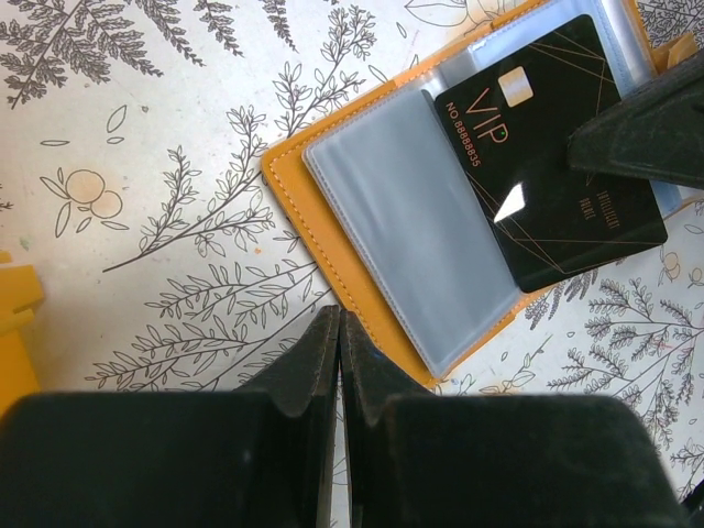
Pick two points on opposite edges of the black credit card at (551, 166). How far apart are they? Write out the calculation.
True size: about 8.2 cm
Edge pixels: (511, 55), (589, 268)
Apparent size = sqrt((589 - 511)^2 + (268 - 55)^2) = 227 px
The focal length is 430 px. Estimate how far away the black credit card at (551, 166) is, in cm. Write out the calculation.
Distance from the camera = focal length * true size / apparent size = 430 * 8.2 / 227 = 15.5 cm
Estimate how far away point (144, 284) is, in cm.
13.2
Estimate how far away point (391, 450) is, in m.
0.033
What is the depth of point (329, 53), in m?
0.146
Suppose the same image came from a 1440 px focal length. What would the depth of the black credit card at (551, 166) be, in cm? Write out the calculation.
Distance from the camera = focal length * true size / apparent size = 1440 * 8.2 / 227 = 52.0 cm
